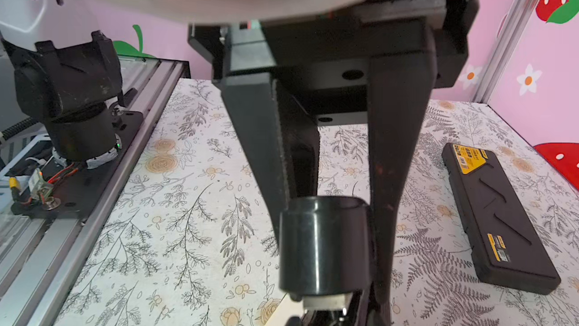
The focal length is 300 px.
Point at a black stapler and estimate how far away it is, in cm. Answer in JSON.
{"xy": [324, 255], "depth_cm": 8.2}
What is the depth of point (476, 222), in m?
0.391
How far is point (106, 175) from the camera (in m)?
0.367
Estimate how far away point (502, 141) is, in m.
0.622
